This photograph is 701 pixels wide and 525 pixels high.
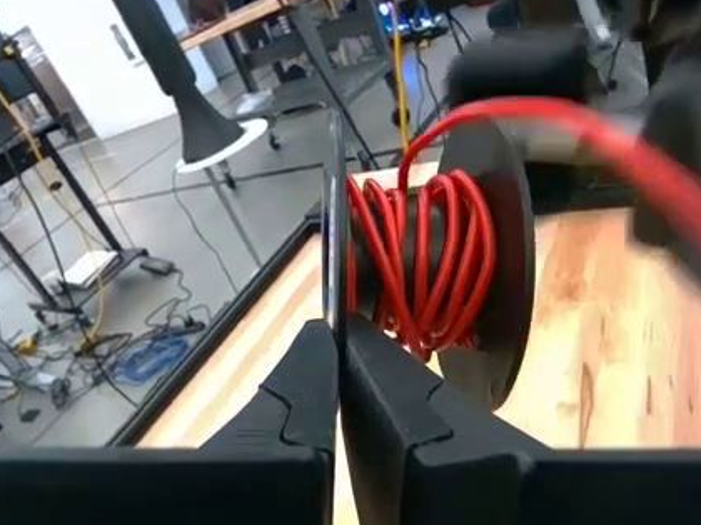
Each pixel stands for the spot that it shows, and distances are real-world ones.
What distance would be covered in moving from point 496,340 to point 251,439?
81 mm

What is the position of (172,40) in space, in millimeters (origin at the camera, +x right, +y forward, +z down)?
(-619, 1805, -774)

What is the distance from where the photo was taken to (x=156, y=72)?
1.835 meters

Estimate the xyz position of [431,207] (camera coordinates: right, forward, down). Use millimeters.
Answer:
(20, 139, -14)

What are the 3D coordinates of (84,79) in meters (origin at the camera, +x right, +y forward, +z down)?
(-2.565, 4.893, -1.774)

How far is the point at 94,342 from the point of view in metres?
2.471

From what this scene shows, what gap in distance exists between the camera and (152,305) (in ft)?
8.562

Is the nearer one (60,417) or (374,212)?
(374,212)

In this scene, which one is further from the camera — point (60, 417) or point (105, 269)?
point (105, 269)

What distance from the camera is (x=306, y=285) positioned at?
738 millimetres

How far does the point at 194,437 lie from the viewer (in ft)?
1.867

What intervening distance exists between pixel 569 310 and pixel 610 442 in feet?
0.477

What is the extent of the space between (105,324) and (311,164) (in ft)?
4.977

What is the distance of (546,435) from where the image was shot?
0.429 metres

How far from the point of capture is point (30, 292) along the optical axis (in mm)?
2828

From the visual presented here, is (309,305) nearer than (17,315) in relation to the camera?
Yes

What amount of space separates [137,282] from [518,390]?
2767 mm

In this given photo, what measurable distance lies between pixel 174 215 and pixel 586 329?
3.403 m

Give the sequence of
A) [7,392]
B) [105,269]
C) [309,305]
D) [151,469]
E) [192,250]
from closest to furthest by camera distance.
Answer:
[151,469] → [309,305] → [7,392] → [105,269] → [192,250]

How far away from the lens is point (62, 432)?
6.492 ft

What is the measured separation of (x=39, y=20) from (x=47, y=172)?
9.541 ft

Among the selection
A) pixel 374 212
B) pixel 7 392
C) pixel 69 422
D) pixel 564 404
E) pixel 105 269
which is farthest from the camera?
pixel 105 269

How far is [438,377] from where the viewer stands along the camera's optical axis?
0.080 metres
